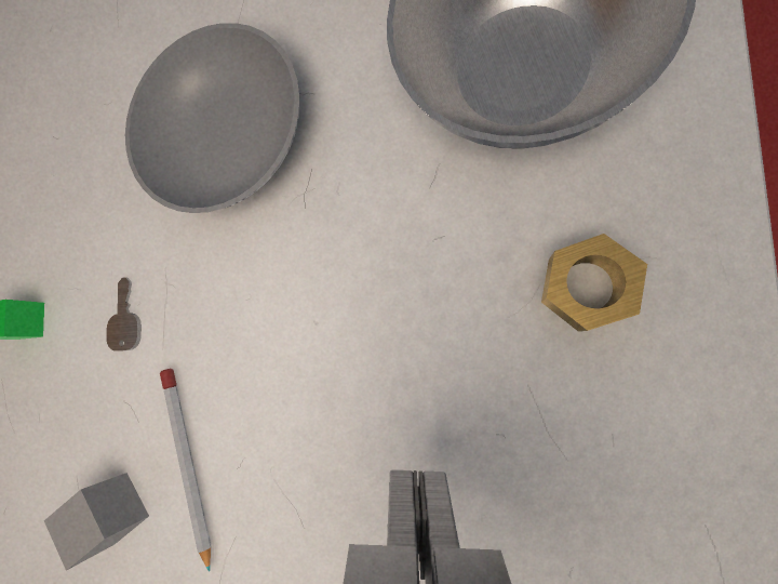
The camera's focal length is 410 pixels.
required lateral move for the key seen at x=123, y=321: left
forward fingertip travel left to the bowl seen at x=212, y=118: 5 inches
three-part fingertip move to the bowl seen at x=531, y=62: 2 inches to the right / 8 inches up / 3 inches forward
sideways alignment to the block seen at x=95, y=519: 7 inches to the left
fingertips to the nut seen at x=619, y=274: 5 inches
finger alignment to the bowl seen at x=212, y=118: 5 inches to the left / 7 inches up
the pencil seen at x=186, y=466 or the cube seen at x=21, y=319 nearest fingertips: the pencil
